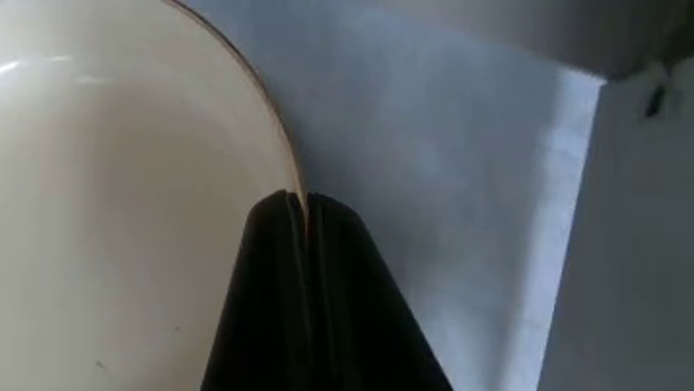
### Is the spot at (x=630, y=263) farther from the camera than the spot at (x=175, y=288)?
Yes.

### How far is it from the spot at (x=158, y=67) over to the spot at (x=175, y=288) in inches?
Around 2.2 inches.

### The spot at (x=158, y=67) vs the spot at (x=448, y=45), which is nearer the lens?
The spot at (x=158, y=67).

### closest to cam between the spot at (x=325, y=148) and the spot at (x=65, y=164)?
The spot at (x=65, y=164).

### What's the camera's distance to the spot at (x=179, y=329) in inches?
Around 5.9 inches.

